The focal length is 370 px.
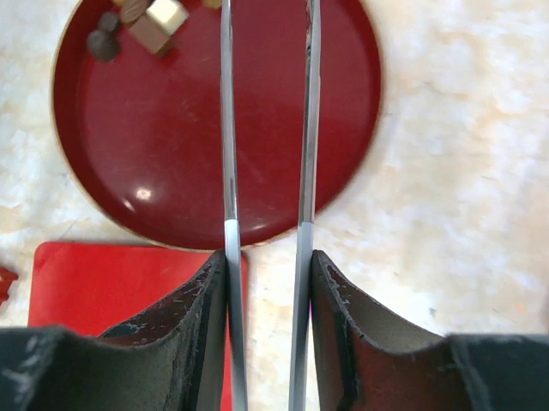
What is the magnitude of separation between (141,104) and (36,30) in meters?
0.14

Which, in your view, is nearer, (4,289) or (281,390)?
(281,390)

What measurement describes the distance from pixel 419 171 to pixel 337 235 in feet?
0.31

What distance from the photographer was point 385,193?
0.33m

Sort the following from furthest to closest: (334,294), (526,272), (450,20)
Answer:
(450,20)
(526,272)
(334,294)

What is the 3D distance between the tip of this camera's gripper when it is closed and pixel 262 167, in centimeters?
19.9

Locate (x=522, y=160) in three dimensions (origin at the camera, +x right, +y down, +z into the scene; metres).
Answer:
(0.221, -0.040, 0.323)

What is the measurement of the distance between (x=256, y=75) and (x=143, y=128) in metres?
0.12

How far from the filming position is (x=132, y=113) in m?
0.36

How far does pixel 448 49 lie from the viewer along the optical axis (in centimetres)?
33.9

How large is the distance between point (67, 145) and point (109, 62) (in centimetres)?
9.4

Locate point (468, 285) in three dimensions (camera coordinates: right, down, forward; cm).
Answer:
(16.9, 7.0, 31.7)

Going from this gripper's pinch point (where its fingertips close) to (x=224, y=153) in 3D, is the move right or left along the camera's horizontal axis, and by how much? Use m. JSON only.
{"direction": "left", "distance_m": 0.045}

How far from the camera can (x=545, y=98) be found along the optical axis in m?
0.33

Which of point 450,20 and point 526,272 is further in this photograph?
point 450,20

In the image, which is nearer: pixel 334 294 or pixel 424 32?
pixel 334 294

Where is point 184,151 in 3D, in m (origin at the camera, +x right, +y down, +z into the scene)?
(-0.084, -0.051, 0.349)

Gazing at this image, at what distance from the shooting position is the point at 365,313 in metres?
0.09

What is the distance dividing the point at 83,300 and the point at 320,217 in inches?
8.99

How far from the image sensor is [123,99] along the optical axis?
360mm

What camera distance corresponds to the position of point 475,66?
335 millimetres

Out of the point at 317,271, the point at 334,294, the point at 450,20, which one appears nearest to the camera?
the point at 334,294

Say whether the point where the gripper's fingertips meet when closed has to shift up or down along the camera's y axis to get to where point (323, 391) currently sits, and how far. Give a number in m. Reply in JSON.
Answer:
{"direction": "down", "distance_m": 0.034}

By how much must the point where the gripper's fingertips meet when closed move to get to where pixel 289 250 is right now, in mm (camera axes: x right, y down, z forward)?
(14, 19, 186)

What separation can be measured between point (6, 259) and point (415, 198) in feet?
1.28

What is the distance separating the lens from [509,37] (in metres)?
0.34

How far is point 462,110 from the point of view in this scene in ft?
1.09
